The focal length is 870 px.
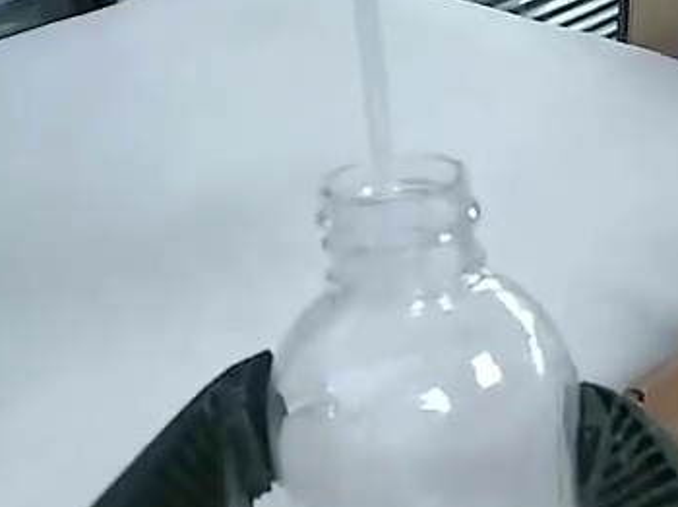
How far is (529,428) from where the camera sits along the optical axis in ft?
0.411

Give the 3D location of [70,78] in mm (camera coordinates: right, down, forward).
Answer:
(-177, -116, 609)

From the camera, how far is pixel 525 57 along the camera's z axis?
1.912 feet

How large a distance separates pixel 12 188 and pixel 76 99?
0.358 ft

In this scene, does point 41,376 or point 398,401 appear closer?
point 398,401

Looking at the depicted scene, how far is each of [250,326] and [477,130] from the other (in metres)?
0.202

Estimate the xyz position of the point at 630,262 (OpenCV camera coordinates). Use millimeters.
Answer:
(131, 4, 382)

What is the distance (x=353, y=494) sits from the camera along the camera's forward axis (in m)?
0.127

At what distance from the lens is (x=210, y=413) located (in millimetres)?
126

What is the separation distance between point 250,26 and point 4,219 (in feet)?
0.901

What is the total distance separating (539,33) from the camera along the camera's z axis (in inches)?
24.24

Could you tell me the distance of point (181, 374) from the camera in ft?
1.149

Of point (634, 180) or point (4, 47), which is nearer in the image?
point (634, 180)

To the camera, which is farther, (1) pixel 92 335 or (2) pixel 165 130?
(2) pixel 165 130

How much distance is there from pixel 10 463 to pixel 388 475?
0.770ft

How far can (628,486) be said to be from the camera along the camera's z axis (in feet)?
0.345

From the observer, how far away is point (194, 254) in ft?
1.382

